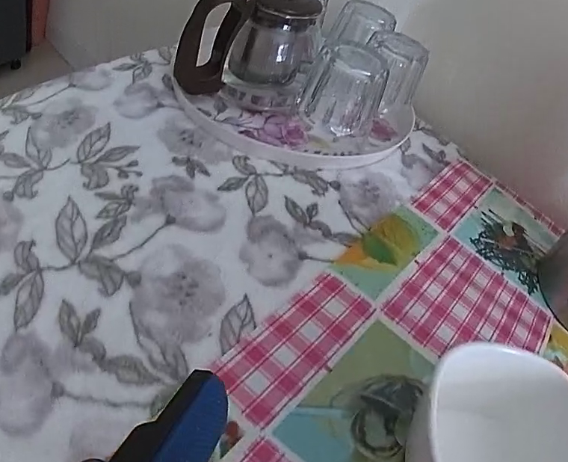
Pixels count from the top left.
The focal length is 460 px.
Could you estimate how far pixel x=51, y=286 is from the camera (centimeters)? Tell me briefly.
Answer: The camera is 27.0 centimeters from pixel x=51, y=286.
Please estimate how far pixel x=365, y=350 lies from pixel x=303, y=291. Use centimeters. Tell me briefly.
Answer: roughly 5.8 centimeters
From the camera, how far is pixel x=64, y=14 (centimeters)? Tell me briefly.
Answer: Roughly 111.3 centimeters.
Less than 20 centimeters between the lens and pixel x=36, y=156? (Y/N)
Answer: N
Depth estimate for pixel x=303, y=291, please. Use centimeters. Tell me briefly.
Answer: Looks like 31.4 centimeters.
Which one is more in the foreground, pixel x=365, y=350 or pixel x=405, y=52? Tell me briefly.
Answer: Pixel x=365, y=350 is in front.
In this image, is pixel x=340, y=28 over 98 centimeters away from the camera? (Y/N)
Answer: N
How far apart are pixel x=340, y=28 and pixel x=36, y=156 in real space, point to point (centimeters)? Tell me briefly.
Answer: They're about 32.9 centimeters apart.
